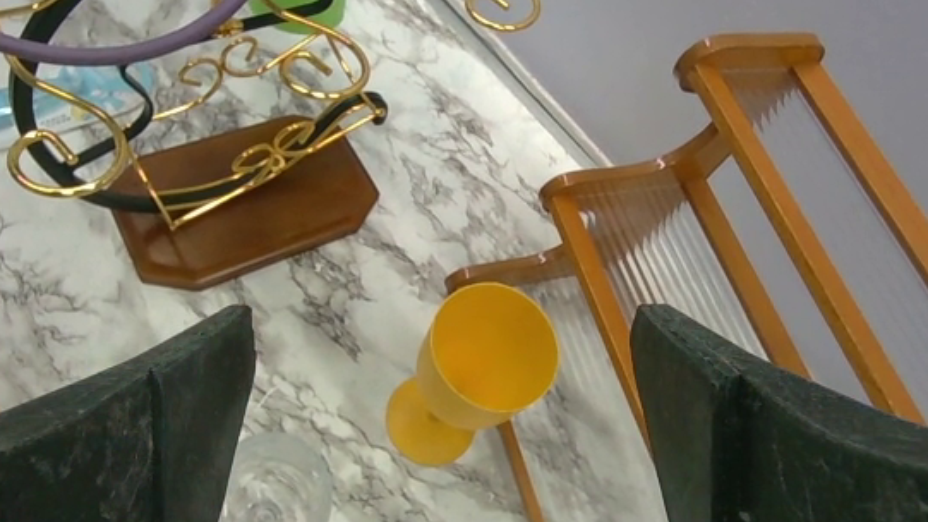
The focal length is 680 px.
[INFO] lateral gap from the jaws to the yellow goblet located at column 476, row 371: right: 1.0 centimetres
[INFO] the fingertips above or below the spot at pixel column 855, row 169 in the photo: below
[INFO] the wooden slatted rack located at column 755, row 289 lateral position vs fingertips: right: 21.9 centimetres
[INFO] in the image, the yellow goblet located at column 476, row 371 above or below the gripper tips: below
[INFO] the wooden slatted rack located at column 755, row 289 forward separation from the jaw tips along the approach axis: 20.3 centimetres
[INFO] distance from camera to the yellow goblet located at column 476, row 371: 47.2 centimetres
